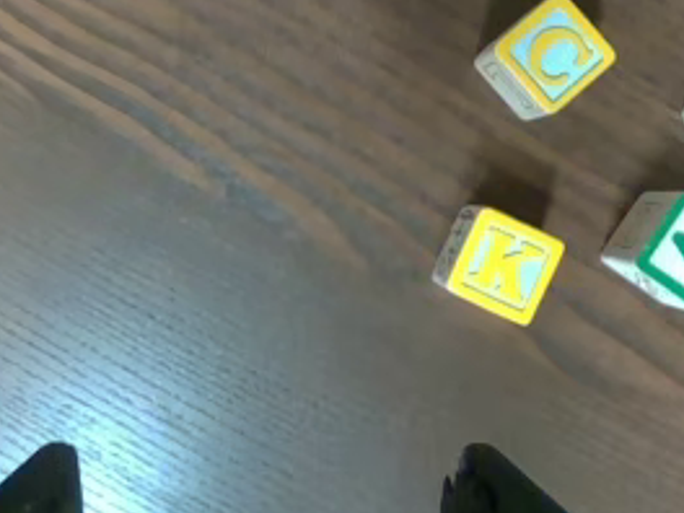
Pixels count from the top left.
> How far does the camera sit from the spot at (509, 151)? Report lengths in m. Format: JSON
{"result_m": 0.310}
> The spot at (503, 200) — depth? Report lengths in m. Format: JSON
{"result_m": 0.311}
> Estimate depth: the spot at (641, 3). Report lengths in m. Format: JSON
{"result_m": 0.309}
> Find the depth of the spot at (66, 203). Report lengths in m. Format: JSON
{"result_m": 0.299}
> How much distance separates the camera from the spot at (252, 16)? Report lengths in m. Format: JSON
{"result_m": 0.299}
> Depth to the spot at (37, 273), please. Report lengths in m. Format: JSON
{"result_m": 0.301}
> Distance, the spot at (291, 237) to the spot at (509, 151)? Report lengths in m. Format: JSON
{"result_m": 0.084}
> How far does the spot at (291, 237) lie from the point of view of this shot? Report lengths in m. Format: JSON
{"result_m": 0.306}
